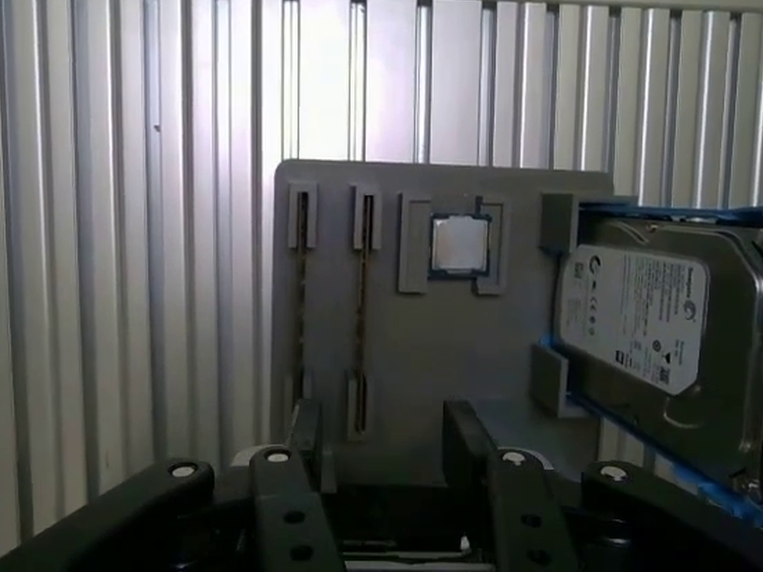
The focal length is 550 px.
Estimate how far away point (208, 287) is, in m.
0.33
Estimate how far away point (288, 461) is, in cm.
11.0
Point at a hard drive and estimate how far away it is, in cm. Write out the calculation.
Position in the image: (668, 330)
Opposite edges: (670, 220), (670, 457)
Span in pixels = 457 - 220 = 237 px
True span: about 10.2 cm
Distance = focal length * true span / span in pixels = 550 * 10.2 / 237 = 23.7 cm
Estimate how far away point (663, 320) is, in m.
0.24
